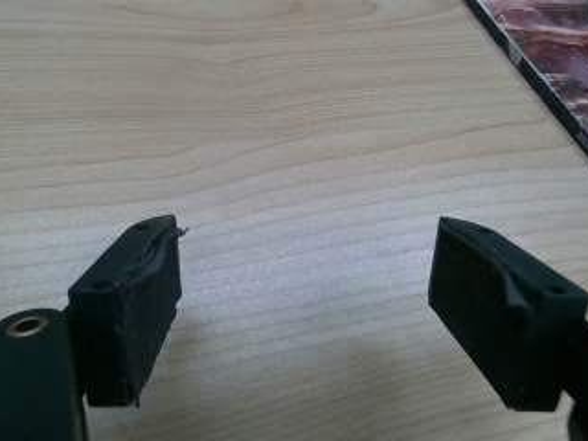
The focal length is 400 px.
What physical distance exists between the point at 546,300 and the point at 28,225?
0.440ft

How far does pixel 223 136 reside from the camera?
151mm

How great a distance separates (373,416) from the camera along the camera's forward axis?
0.107 meters

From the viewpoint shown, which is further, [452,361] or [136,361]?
[452,361]

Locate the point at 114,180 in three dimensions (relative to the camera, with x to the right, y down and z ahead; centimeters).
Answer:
(-6.1, -1.4, 13.2)

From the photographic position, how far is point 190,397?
101 millimetres

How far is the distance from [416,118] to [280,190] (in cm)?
7.3

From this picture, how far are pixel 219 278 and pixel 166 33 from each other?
0.125 m

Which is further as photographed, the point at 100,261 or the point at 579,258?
the point at 579,258

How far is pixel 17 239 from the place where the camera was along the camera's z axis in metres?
0.115

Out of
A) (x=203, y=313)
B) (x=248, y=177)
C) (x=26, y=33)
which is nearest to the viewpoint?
(x=203, y=313)

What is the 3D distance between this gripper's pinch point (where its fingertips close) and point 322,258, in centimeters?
1.9

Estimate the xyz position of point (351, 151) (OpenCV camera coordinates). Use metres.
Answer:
(0.022, -0.027, 0.157)

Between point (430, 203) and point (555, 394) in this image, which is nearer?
point (555, 394)

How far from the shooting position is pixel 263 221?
13.3cm

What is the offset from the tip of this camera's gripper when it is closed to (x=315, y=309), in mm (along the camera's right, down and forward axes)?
(4, 20, 7)

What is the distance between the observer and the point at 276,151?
0.151 meters

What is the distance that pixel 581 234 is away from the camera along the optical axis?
15.3 cm

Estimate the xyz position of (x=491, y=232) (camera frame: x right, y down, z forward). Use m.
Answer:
(0.042, 0.003, 0.088)

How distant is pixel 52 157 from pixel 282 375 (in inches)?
4.20

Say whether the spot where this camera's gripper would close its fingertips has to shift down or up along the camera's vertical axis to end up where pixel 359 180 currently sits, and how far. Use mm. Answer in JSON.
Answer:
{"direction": "up", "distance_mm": 21}

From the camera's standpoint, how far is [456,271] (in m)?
0.086

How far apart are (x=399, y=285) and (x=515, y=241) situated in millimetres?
50

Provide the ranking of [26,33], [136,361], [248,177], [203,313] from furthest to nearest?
[26,33] → [248,177] → [203,313] → [136,361]

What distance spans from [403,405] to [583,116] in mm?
155

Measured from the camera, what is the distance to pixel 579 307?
0.066 m

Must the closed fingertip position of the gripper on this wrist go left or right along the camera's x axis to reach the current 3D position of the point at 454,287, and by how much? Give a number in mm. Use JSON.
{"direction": "right", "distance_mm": 32}
